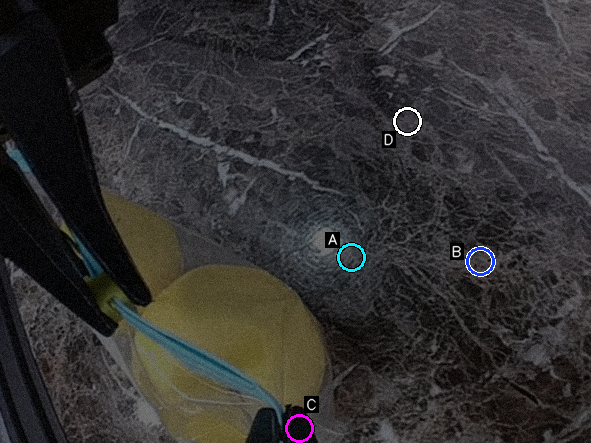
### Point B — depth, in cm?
It's 20.5 cm away.

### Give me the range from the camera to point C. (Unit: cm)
Looks like 8.1 cm.

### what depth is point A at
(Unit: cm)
Looks like 22.9 cm.

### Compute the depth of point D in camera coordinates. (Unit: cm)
25.5 cm or so.

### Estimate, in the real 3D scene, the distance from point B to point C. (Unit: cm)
Just about 15.7 cm.

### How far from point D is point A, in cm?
Straight line: 9.4 cm.

